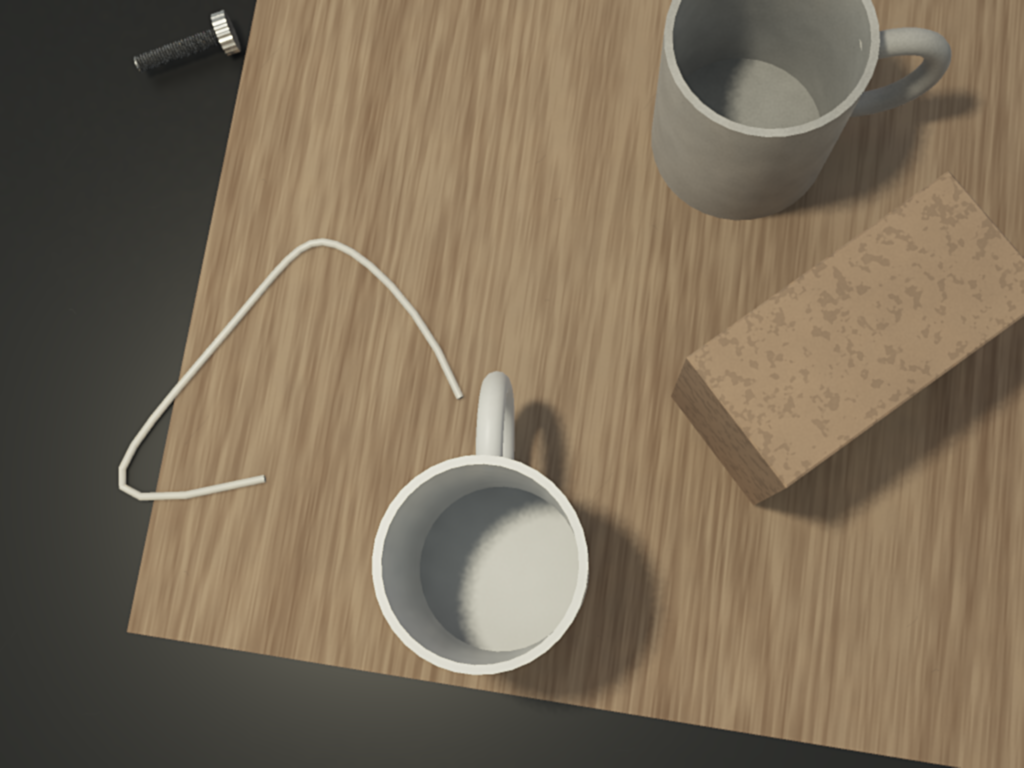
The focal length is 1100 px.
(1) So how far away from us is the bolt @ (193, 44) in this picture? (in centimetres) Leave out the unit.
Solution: 50.2
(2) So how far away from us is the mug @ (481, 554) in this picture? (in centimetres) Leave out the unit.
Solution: 45.7
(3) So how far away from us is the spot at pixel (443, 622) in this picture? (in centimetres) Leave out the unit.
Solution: 45.3
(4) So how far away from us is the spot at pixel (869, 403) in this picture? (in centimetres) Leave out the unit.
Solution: 38.1
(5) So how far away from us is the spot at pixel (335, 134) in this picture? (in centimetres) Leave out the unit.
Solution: 50.1
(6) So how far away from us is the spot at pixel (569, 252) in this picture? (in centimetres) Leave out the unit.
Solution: 48.3
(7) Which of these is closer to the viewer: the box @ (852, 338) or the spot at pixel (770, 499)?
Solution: box @ (852, 338)
